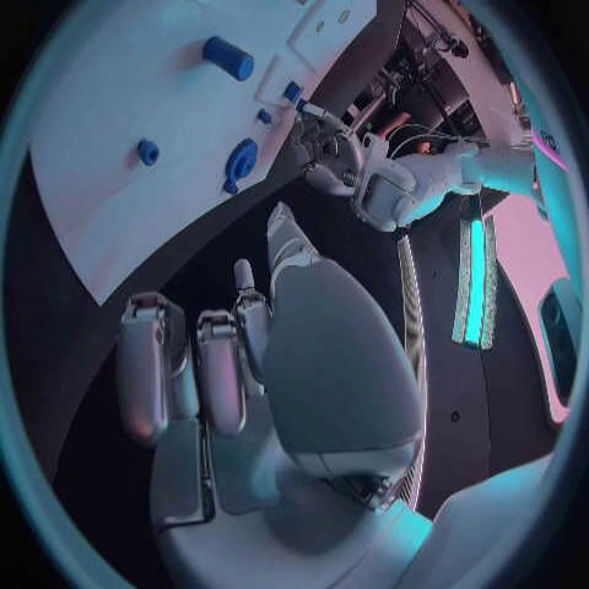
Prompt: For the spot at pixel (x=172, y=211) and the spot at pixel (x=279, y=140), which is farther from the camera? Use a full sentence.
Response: Out of the spot at pixel (x=172, y=211) and the spot at pixel (x=279, y=140), the one further from the camera is the spot at pixel (x=279, y=140).

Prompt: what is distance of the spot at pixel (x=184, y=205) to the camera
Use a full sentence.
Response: The range from the camera to the spot at pixel (x=184, y=205) is 183 mm.

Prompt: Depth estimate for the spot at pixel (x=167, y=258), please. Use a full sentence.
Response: The spot at pixel (x=167, y=258) lies at roughly 236 mm from the camera.

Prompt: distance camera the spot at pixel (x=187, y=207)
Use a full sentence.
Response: Judging by eye, the spot at pixel (x=187, y=207) is 192 mm from the camera.

